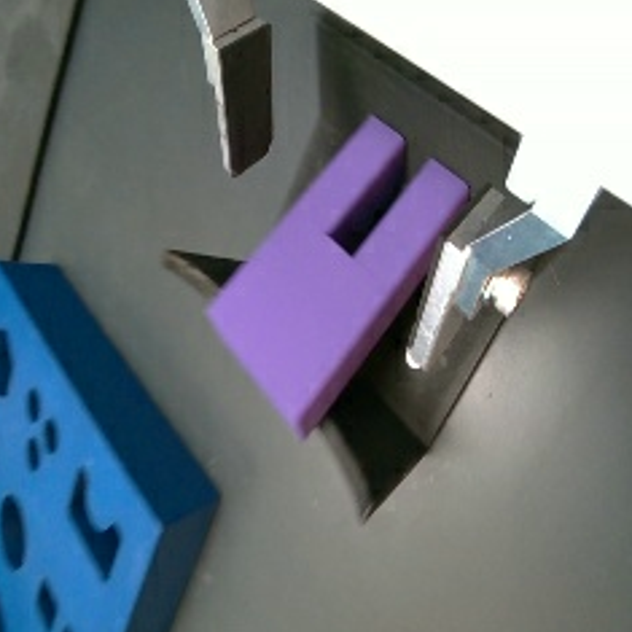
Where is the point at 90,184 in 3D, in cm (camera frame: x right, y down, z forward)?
(-18.5, -8.1, 33.7)

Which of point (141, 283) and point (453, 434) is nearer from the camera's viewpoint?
point (453, 434)

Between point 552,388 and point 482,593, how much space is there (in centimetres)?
7.7

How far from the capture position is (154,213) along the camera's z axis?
0.299 meters

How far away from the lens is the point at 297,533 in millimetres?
242

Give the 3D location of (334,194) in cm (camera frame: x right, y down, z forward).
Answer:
(0.8, -3.8, 17.8)

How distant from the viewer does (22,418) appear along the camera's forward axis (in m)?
0.297

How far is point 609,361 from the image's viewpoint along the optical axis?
17.0 cm

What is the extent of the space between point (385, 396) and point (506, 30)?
0.155 m

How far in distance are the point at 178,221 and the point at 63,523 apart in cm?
17.1

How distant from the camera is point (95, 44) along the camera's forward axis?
1.092ft

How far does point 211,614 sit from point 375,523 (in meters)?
0.134

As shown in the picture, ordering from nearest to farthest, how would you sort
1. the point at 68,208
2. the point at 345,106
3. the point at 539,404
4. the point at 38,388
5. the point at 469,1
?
the point at 469,1, the point at 539,404, the point at 345,106, the point at 38,388, the point at 68,208

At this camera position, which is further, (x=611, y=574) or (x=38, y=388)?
(x=38, y=388)

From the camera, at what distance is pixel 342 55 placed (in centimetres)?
18.9

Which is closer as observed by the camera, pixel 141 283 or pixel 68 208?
pixel 141 283

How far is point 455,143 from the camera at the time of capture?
169 mm

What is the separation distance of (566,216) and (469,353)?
0.336 feet

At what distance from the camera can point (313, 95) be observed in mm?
235

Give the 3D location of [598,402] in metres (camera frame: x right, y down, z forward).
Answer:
(0.113, 0.026, 0.171)

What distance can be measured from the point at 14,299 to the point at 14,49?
0.159m

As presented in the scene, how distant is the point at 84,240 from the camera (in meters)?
0.341

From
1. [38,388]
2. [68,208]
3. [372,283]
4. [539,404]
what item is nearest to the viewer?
[372,283]
